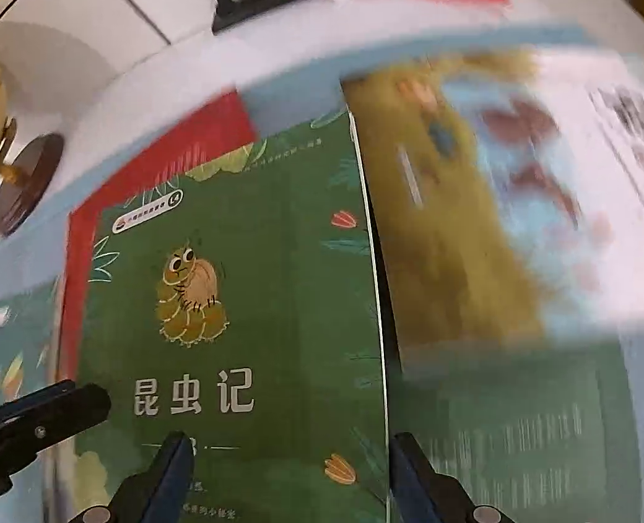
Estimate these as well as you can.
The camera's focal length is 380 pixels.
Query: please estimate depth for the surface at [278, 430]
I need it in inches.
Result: 5.3in
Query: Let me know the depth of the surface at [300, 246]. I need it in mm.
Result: 164mm
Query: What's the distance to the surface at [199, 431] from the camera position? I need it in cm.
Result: 14.7cm
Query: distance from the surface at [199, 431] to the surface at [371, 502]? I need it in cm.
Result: 8.1cm
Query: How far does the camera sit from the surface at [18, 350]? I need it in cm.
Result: 24.1cm
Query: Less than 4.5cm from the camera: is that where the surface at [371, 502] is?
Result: No
